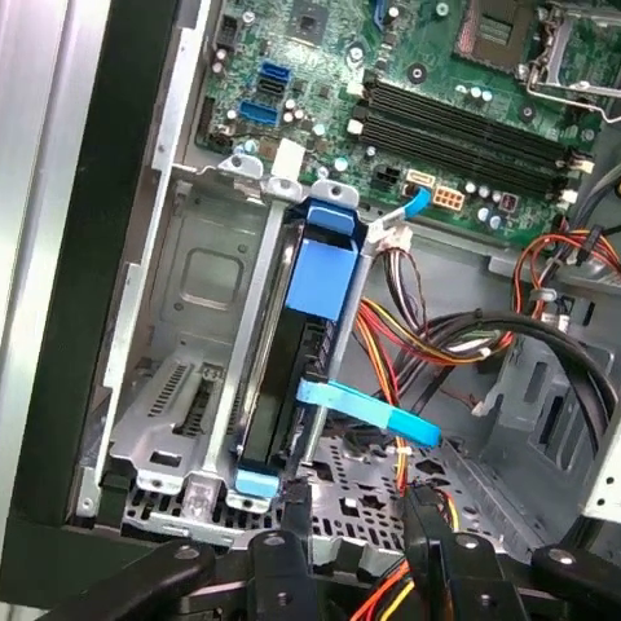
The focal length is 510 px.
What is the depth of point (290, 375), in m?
0.200
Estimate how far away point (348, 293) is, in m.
0.202
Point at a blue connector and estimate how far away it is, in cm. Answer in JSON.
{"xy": [258, 113], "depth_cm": 30.8}
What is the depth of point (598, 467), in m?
0.212
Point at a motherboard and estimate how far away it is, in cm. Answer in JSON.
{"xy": [401, 96], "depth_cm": 31.2}
